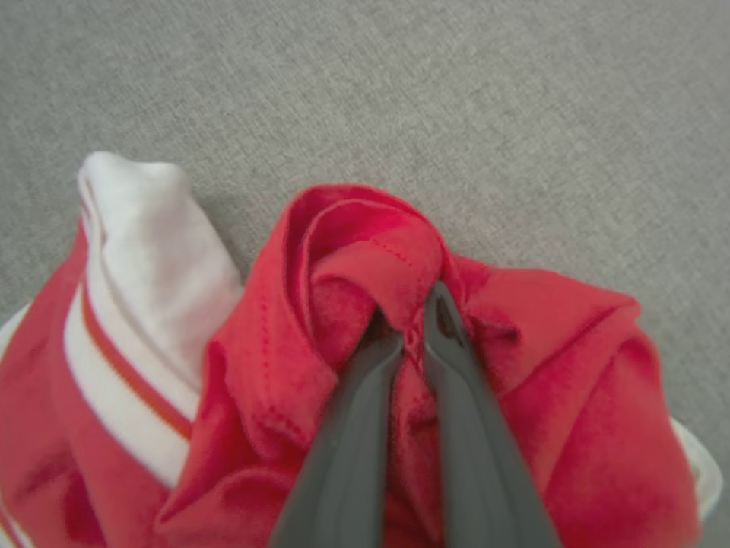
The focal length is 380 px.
Operator: The surface at x=139, y=342 is how far from the camera?
Robot: 7.8 centimeters
Operator: The surface at x=134, y=517 is how far from the camera?
Robot: 7.5 centimeters
Operator: The surface at x=598, y=197 is how far from the camera?
Robot: 11.8 centimeters
Operator: The surface at x=52, y=527 is how far from the camera?
Robot: 8.6 centimeters
Operator: The surface at x=481, y=201 is how far from the camera?
Robot: 11.6 centimeters
Operator: The surface at x=436, y=306 is how far from the camera?
Robot: 8.4 centimeters
Operator: Along the viewing direction, how far away is the surface at x=403, y=119?
Robot: 12.1 centimeters
